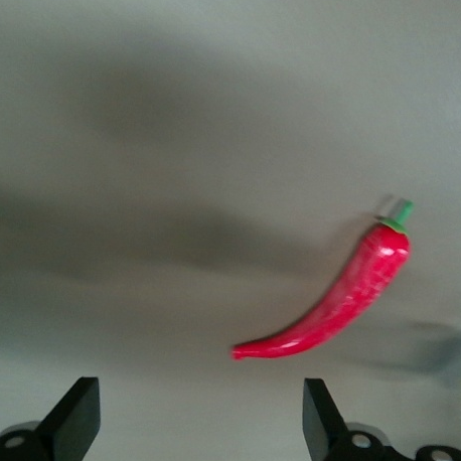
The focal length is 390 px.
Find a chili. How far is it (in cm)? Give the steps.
Pixel: (333, 299)
Endpoints: (266, 357), (406, 236)
Size in the image = √((406 - 266)² + (357 - 236)²) = 185 px
Real size ≈ 14.1 cm
Distance from the camera = focal length × real size / size in the image = 390 × 14.1 / 185 = 29.7 cm
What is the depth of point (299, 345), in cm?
30.9
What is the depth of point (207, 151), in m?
0.227
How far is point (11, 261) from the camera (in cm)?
23.8
